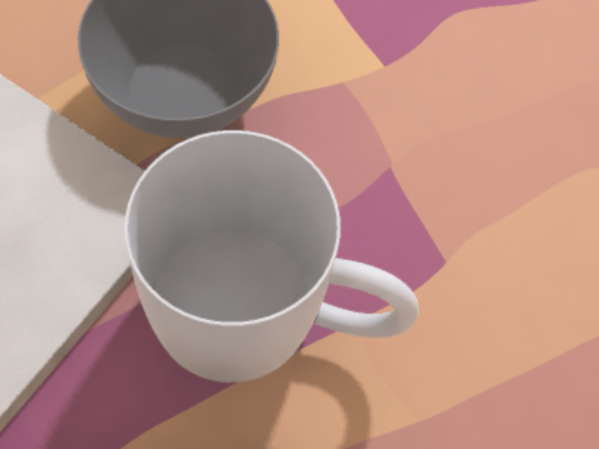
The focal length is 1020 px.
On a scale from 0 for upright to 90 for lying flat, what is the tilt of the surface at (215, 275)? Approximately 90°.
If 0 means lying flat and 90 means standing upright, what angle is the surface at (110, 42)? Approximately 62°.
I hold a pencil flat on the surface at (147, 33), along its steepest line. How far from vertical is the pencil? Approximately 36°.
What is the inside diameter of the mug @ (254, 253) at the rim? Approximately 7.9 cm.
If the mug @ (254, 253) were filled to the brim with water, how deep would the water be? Approximately 8.1 cm.
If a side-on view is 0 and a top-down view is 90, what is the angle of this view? Approximately 64°.
